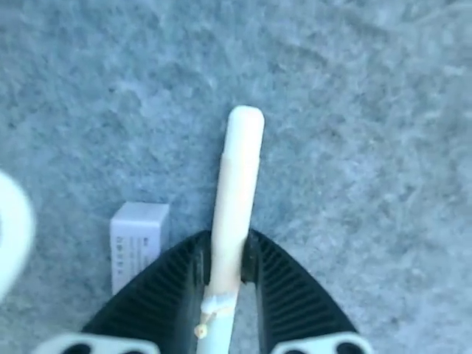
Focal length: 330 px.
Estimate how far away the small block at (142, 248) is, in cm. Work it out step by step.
Physical size ≈ 1.5 cm
Opposite edges: (111, 248), (160, 249)
Size in the image = sqrt((160 - 111)^2 + (249 - 248)^2) = 49 px
Depth = focal length * physical size / size in the image = 330 * 1.5 / 49 = 10.1 cm
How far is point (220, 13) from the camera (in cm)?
9.8
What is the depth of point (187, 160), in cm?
11.1
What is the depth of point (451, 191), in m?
0.11
